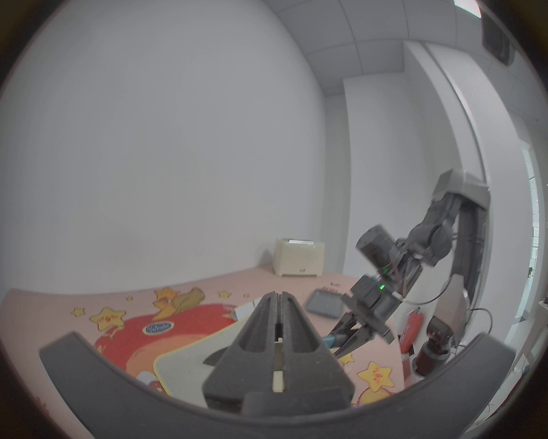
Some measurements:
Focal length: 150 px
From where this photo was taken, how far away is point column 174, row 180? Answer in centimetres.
38.3
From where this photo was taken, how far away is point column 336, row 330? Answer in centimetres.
19.7
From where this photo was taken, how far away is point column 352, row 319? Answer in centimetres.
19.7
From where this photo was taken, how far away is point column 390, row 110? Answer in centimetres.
103.4
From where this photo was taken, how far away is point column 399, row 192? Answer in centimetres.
102.7
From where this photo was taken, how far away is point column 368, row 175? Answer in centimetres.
116.9
